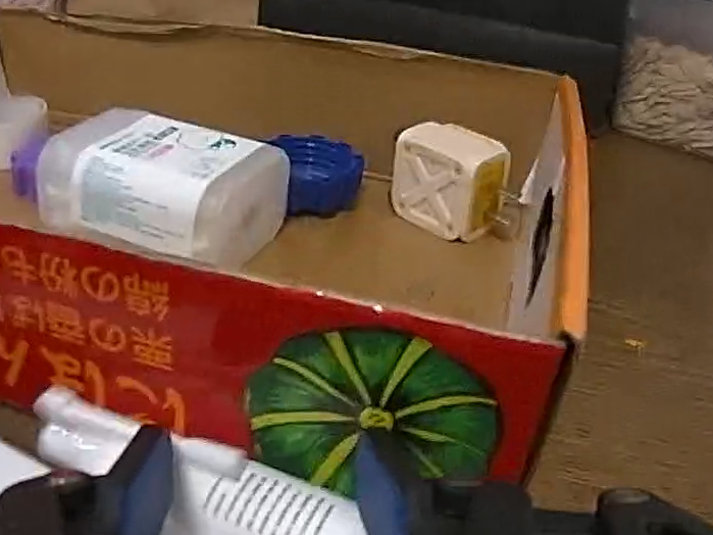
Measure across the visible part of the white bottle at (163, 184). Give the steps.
Physical size ~ 10.2 cm
Opposite edges: (39, 156), (284, 212)
Size in pixels = sqrt((284 - 39)**2 + (212 - 156)**2) = 251 px
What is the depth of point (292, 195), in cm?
33.5
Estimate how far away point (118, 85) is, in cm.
41.2
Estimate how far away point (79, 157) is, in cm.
28.6
